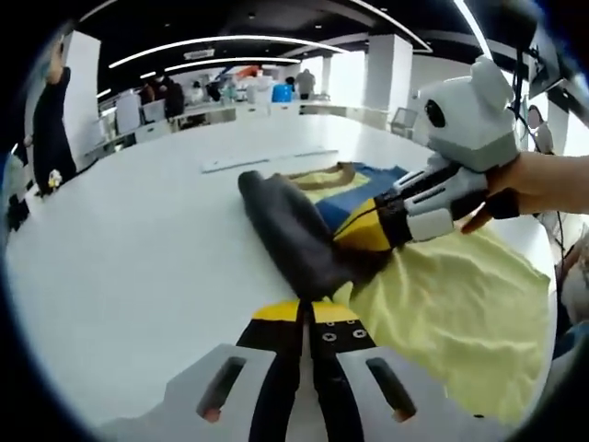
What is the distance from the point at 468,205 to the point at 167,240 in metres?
0.270

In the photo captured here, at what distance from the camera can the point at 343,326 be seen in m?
0.082

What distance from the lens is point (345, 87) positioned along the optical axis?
4.150 meters

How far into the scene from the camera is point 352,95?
4092mm

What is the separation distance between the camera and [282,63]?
4781 mm

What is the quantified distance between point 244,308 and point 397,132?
131.99 inches

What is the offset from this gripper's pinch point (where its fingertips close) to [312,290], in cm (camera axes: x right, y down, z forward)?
(0.9, -0.1, 0.4)

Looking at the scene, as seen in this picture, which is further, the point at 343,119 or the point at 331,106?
the point at 331,106

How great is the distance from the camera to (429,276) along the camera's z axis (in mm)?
147

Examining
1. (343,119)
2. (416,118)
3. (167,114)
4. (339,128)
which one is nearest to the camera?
(339,128)

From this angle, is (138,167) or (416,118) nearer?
(138,167)

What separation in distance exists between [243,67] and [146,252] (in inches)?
251.67

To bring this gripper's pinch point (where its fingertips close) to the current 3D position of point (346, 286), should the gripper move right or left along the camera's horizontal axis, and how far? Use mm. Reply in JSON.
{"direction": "right", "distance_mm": 34}

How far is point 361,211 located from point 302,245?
5.6cm

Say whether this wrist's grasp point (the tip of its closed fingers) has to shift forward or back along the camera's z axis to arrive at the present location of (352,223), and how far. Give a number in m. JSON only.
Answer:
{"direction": "forward", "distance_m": 0.030}

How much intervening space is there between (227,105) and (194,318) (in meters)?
2.601

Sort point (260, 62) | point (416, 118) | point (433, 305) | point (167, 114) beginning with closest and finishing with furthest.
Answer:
1. point (433, 305)
2. point (167, 114)
3. point (416, 118)
4. point (260, 62)

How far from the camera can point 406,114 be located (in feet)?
8.453

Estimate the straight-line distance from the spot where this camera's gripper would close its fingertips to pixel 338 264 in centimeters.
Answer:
4.1

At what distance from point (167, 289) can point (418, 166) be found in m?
0.514

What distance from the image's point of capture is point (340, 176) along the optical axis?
0.293m

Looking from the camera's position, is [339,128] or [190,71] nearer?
[339,128]

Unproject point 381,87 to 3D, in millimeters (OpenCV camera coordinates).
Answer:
(1579, -2650, 3051)

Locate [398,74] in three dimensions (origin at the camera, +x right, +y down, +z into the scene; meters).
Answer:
(1.891, -2.876, 2.750)

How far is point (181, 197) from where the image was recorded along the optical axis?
0.243m

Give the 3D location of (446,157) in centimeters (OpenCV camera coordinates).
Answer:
(12.3, -5.2, 12.8)

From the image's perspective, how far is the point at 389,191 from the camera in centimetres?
15.7
